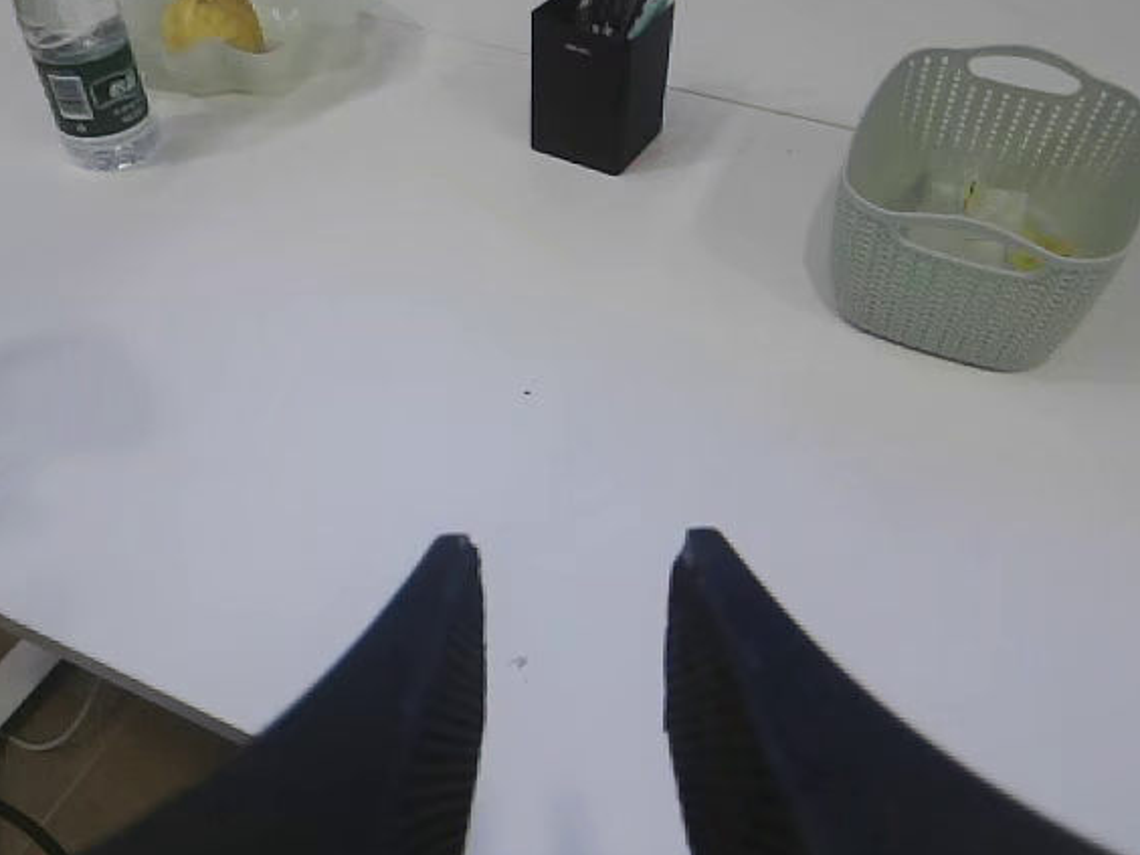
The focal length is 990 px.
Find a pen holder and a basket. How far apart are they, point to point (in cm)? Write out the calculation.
Pen holder: at (597, 83), depth ≈ 65.3 cm
Basket: at (961, 281), depth ≈ 51.4 cm
Gap in the image plane ≈ 23.2 cm
Depth gap = 65.3 - 51.4 = 13.9 cm
Distance = √(gap in the image plane² + depth gap²) = √(23.2² + 13.9²) = 27.0 cm
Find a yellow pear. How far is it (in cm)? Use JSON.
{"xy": [215, 9], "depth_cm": 73.9}
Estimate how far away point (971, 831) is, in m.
0.063
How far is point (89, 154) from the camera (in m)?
0.673
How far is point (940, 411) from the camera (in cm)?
53.4
